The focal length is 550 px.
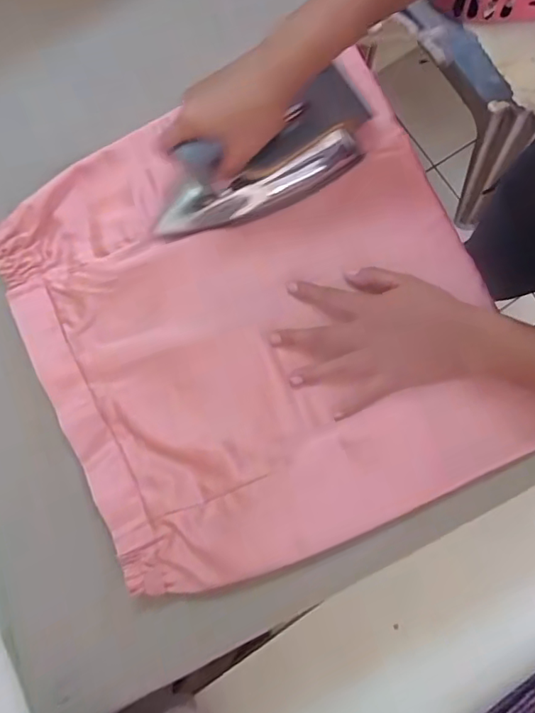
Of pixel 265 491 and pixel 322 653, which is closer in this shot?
pixel 265 491

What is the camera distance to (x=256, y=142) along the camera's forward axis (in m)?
0.43

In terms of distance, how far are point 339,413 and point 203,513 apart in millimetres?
135

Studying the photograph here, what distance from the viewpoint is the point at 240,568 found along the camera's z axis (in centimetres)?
47.0

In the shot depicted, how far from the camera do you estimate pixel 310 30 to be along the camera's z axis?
366mm

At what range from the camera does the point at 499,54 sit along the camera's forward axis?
2.868ft

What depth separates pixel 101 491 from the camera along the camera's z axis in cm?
50.8

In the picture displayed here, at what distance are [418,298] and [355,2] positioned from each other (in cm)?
23.6

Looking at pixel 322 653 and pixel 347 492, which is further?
pixel 322 653

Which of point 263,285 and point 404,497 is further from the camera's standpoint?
point 263,285

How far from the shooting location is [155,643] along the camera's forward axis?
0.50 m

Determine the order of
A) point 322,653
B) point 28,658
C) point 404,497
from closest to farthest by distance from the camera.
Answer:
point 404,497 → point 28,658 → point 322,653

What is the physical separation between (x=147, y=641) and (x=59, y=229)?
36.4 centimetres

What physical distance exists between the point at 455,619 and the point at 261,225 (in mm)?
450

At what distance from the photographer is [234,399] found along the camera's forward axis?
50.0 cm

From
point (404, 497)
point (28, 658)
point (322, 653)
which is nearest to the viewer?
point (404, 497)

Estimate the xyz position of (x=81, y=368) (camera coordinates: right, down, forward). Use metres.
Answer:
(-0.160, 0.005, 0.523)

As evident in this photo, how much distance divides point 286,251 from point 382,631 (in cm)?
39.8

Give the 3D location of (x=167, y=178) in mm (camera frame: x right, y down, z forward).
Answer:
(-94, -170, 516)

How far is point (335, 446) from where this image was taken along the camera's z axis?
0.48 meters

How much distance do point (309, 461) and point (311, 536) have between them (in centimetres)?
5.7

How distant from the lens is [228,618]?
48.6cm

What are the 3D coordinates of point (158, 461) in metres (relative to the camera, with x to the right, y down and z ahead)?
(-0.088, 0.083, 0.502)
